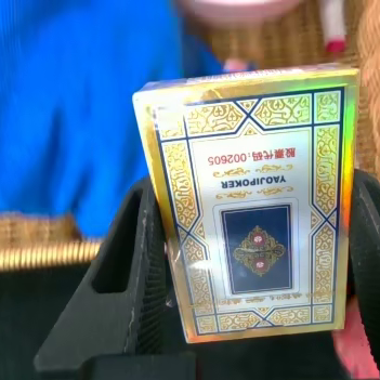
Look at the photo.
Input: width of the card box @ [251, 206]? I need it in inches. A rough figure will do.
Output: 2 inches or so.
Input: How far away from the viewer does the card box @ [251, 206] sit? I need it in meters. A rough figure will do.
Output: 0.10 meters, roughly.
